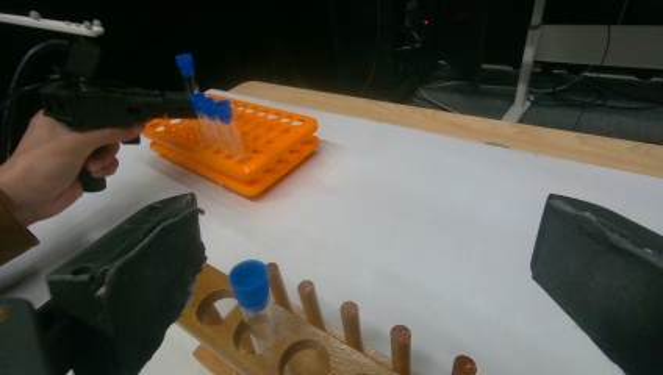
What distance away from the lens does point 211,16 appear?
1363 mm

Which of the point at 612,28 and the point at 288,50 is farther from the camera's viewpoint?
the point at 288,50

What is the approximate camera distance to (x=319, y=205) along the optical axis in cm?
36.3

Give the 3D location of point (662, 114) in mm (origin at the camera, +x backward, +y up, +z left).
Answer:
(-1418, 308, -1394)

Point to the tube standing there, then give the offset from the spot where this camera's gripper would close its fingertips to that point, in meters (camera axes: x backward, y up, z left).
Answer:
(255, 300), offset (-0.030, -0.039, 0.040)

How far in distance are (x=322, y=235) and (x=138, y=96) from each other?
0.751 ft

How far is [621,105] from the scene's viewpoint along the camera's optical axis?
1.516 metres

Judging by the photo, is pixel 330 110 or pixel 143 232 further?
pixel 330 110

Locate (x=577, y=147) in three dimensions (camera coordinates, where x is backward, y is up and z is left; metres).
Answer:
(-0.404, 0.048, -0.297)

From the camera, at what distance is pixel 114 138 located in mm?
329

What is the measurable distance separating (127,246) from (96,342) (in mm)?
17

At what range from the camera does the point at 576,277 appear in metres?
0.073

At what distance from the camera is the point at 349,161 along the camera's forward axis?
418 mm

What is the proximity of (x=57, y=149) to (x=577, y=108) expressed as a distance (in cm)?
190.2

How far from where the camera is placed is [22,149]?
30.2 centimetres

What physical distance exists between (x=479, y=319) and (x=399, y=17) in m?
1.869

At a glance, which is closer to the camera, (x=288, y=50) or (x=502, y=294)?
(x=502, y=294)

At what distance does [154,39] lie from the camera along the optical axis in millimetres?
1177
